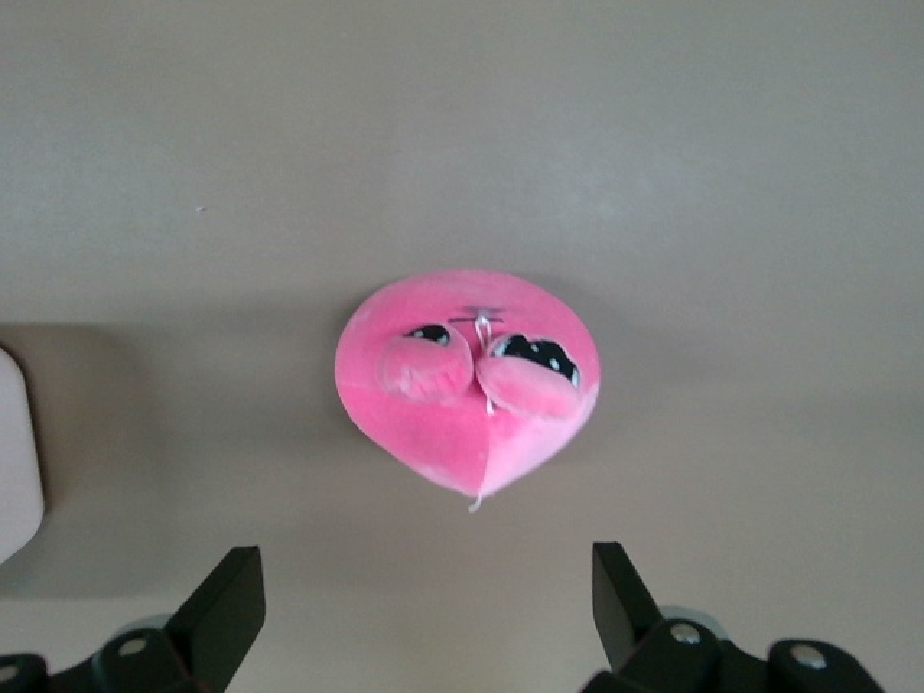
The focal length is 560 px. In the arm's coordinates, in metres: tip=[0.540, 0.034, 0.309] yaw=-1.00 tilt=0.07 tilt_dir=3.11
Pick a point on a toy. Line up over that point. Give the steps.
Toy: pixel (467, 368)
Spot straight below the gripper: (454, 407)
Gap right in the picture ≈ 0.008 m
Gap up in the picture ≈ 0.027 m
Picture right, in the arm's axes = (cos(yaw), sin(yaw)) = (cos(-1.00), sin(-1.00)) = (0.540, -0.841)
Picture up, in the arm's axes = (-sin(yaw), cos(yaw)) = (0.841, 0.540)
Move = gap right × picture right + gap up × picture up = 0.008 × (0.540, -0.841) + 0.027 × (0.841, 0.540) = (0.027, 0.008) m
Target = tip + move = (0.540, 0.034) + (0.027, 0.008) = (0.567, 0.042) m
Length of the move = √(0.027² + 0.008²) = 0.028 m
Lined up before moving (within 0.02 m)? 0.028 ≥ 0.02, so no
